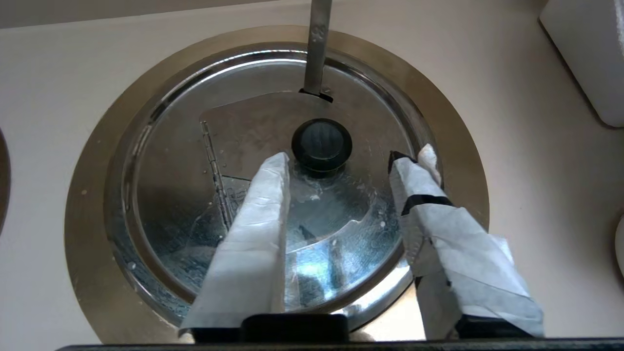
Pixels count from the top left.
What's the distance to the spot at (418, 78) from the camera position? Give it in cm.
27.4
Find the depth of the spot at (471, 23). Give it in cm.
31.9
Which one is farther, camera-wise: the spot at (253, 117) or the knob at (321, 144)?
spot at (253, 117)
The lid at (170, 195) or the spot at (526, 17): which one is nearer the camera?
lid at (170, 195)
